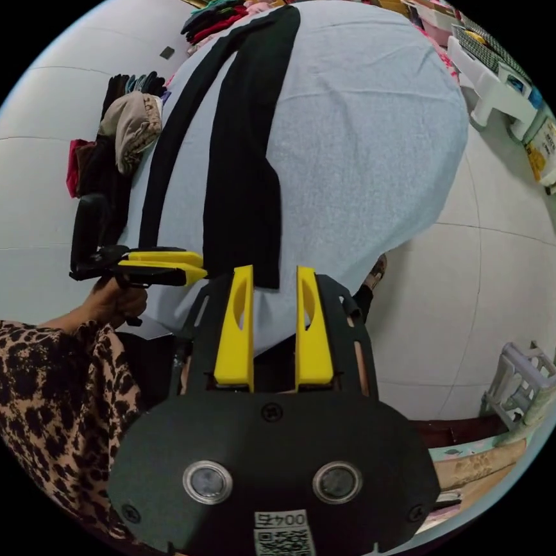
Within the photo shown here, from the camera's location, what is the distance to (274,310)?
0.34 metres

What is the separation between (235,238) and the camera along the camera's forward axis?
14.62 inches

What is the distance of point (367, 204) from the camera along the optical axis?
0.839ft

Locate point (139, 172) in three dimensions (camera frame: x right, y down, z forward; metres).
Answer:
(-0.698, -0.533, 0.638)

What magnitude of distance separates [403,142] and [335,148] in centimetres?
12.3

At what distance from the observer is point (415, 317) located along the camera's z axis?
1.16 meters

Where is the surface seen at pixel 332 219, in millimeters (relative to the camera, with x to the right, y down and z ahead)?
(92, -99, 284)

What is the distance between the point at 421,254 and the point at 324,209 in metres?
1.32

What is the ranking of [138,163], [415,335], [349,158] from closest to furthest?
[349,158] → [138,163] → [415,335]

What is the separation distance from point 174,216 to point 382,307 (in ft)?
4.80

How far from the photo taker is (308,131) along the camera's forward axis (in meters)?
0.28

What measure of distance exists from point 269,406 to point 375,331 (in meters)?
1.53

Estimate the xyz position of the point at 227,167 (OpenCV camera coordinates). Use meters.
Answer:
(-0.119, -0.261, 0.363)

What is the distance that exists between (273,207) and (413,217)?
25.4 cm

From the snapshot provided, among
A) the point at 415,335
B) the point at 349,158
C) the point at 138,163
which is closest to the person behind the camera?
the point at 349,158

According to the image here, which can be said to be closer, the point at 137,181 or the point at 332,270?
the point at 332,270

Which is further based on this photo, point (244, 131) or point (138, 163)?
point (138, 163)

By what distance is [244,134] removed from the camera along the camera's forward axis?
0.33 meters

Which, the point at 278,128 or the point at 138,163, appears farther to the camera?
the point at 138,163

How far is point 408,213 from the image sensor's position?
0.23 meters

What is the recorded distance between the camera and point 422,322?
1.14 m

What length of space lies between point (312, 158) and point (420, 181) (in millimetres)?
193

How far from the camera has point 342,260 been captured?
28.7 cm
